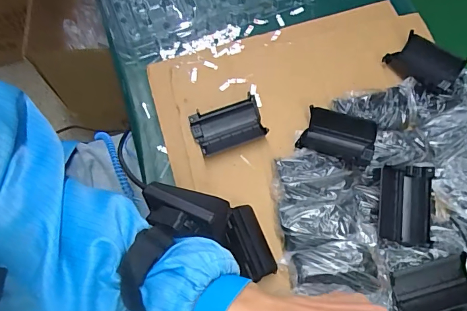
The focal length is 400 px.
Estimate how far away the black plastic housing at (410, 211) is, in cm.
35.8
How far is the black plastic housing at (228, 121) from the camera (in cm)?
40.1
